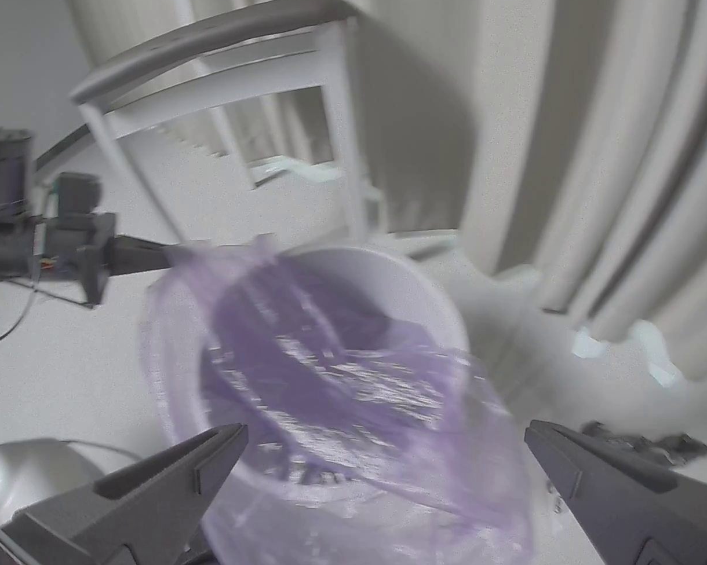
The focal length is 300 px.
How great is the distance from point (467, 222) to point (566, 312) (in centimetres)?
23.3

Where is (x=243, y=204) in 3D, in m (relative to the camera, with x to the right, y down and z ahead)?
(-0.305, -0.213, 0.796)

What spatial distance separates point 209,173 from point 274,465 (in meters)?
1.018

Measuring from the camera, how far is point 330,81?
300mm

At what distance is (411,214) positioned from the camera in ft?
1.877

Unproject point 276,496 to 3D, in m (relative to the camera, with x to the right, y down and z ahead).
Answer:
(-0.054, 0.140, 0.170)

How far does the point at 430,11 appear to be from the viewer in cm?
29.7

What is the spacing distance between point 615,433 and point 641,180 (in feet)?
1.183

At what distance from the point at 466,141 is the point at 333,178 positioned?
0.446 metres

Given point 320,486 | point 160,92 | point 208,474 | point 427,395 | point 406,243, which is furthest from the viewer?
point 406,243

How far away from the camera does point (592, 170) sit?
26.7 cm

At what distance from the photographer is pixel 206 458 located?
0.068 metres

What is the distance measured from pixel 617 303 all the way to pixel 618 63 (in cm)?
30.9

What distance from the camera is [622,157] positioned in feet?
0.733

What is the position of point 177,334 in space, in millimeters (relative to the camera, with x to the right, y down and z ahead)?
(-153, 44, 240)

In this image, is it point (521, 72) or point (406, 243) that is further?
point (406, 243)

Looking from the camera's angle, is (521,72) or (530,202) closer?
(521,72)

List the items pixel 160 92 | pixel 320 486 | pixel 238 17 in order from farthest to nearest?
1. pixel 160 92
2. pixel 238 17
3. pixel 320 486

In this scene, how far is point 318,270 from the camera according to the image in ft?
1.023

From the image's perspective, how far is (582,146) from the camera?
0.298 metres

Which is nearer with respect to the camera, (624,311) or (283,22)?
(283,22)

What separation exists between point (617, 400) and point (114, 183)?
1817mm

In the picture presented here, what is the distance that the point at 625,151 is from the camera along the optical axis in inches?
8.54
